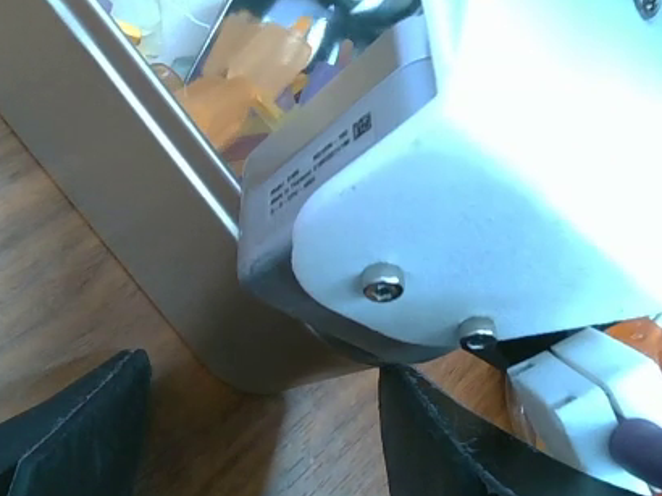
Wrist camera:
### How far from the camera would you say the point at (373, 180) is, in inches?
2.8 in.

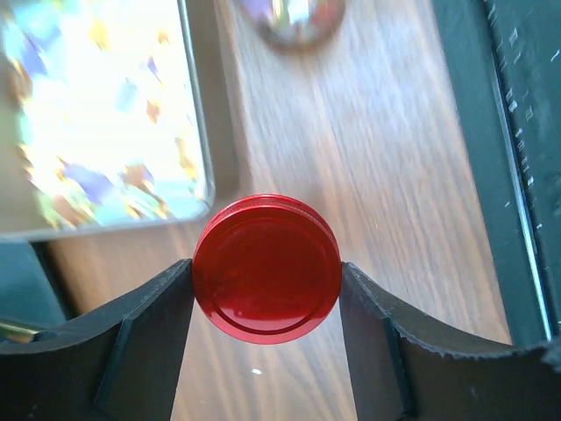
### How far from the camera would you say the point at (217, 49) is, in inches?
10.0 in.

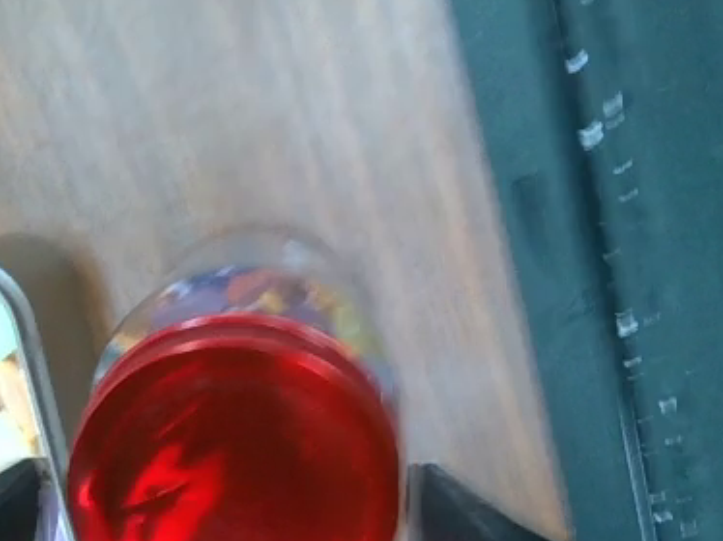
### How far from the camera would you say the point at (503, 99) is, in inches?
10.3 in.

